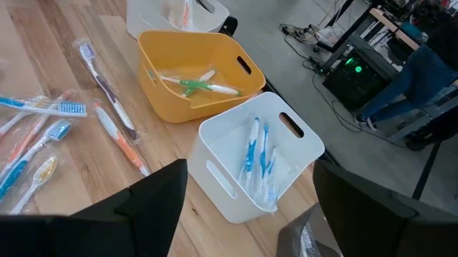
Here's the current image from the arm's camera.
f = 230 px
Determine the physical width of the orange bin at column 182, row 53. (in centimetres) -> I'd say 21.9 cm.
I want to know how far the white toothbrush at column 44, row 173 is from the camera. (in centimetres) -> Estimated at 24.5 cm.
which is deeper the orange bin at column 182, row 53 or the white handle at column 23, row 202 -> I think the orange bin.
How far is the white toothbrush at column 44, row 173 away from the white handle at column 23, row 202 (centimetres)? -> About 3.1 cm, straight-line.
